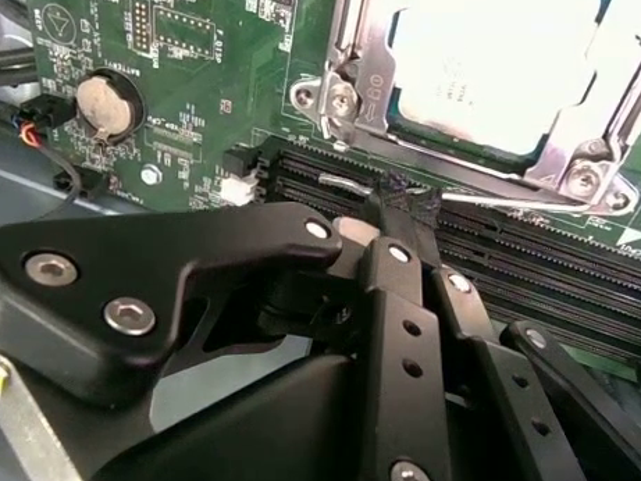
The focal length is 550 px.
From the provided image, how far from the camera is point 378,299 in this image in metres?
0.097

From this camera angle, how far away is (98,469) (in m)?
0.062

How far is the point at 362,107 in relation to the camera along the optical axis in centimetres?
15.4

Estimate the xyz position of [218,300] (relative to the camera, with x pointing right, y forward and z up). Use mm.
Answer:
(-18, 98, -11)

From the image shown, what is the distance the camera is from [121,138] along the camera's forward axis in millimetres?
189

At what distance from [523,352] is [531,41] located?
0.073 metres

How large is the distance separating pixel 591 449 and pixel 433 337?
0.036m

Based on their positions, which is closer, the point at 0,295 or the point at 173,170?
the point at 0,295

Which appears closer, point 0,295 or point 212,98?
point 0,295

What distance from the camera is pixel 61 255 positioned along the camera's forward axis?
0.253ft

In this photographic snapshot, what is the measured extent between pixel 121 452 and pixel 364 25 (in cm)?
11.6

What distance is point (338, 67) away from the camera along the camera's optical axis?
0.151 meters

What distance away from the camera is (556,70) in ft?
0.428

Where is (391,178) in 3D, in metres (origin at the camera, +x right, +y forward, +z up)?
(0.021, 0.165, 0.018)

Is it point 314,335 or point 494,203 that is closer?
point 314,335

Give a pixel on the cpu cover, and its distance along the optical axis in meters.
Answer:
[625,63], 0.126 meters

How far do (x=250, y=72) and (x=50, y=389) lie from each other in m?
0.120

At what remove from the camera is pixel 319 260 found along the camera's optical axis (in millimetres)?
108
